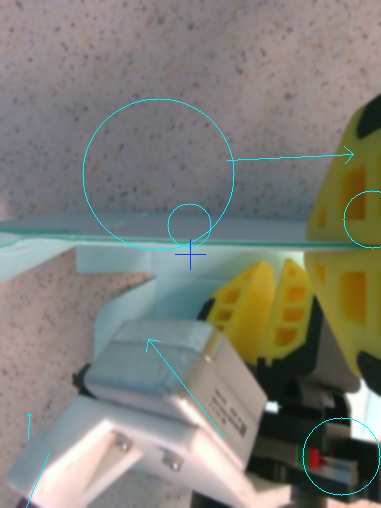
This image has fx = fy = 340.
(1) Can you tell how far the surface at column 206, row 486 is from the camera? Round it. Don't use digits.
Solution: Four inches.
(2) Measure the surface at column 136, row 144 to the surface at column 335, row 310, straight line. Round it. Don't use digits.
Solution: Six inches.
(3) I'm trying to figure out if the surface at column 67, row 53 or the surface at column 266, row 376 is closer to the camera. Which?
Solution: The surface at column 266, row 376.
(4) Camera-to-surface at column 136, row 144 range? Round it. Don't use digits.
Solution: Eight inches.
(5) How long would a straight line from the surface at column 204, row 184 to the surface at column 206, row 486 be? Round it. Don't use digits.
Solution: Six inches.
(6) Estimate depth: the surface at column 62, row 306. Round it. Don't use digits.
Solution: Nine inches.
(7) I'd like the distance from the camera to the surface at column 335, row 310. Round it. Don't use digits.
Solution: Three inches.
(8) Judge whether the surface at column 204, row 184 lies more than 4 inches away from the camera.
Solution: Yep.
